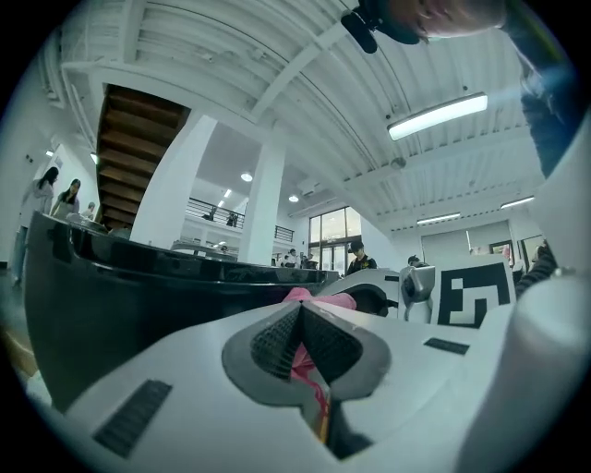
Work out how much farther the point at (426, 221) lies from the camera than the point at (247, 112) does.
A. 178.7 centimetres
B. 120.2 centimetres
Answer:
A
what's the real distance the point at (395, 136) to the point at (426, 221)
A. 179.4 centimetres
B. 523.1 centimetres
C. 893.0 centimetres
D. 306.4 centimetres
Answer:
D
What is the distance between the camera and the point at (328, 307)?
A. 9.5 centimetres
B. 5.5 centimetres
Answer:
A
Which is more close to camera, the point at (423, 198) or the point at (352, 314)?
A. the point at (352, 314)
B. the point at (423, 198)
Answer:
A
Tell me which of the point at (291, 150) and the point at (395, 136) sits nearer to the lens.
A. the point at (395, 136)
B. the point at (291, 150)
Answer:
A
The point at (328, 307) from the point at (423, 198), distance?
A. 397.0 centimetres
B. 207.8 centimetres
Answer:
A
